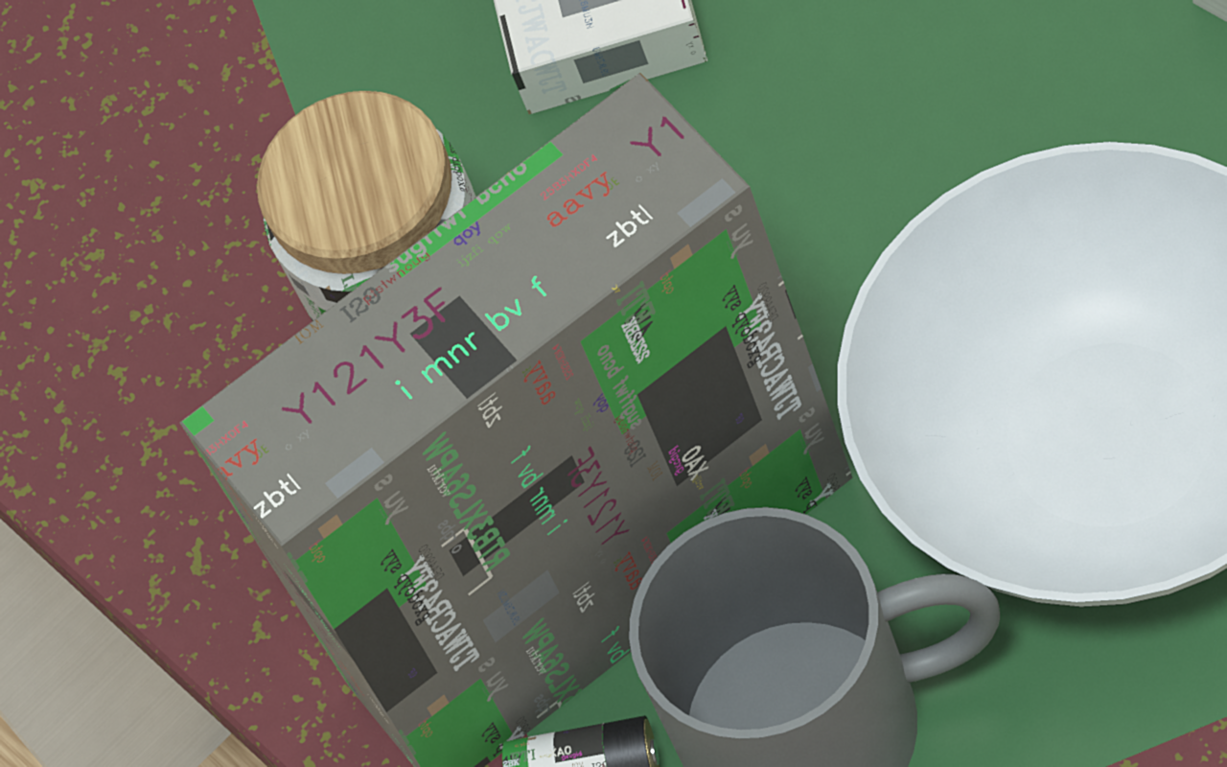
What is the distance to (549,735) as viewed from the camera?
1.48m

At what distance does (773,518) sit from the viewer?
142.4 centimetres

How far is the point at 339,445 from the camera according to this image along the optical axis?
1.33 meters

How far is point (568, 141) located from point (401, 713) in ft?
0.68

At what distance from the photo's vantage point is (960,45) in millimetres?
1599

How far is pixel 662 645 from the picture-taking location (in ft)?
4.75

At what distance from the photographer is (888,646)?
1.42 meters

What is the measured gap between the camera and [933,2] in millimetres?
1610

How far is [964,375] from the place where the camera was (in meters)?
1.52

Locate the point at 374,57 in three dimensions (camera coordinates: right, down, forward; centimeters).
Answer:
(-9.1, -12.5, 165.1)

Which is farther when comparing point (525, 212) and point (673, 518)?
point (673, 518)

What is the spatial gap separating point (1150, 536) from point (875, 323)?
120mm

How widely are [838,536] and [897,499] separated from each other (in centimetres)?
6.2

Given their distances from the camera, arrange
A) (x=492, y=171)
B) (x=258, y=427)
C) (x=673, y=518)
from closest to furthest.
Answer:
(x=258, y=427) → (x=673, y=518) → (x=492, y=171)

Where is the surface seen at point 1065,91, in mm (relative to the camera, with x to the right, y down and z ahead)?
(165, -107, 1580)

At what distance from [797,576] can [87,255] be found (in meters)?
0.33

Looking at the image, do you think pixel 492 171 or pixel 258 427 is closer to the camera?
pixel 258 427
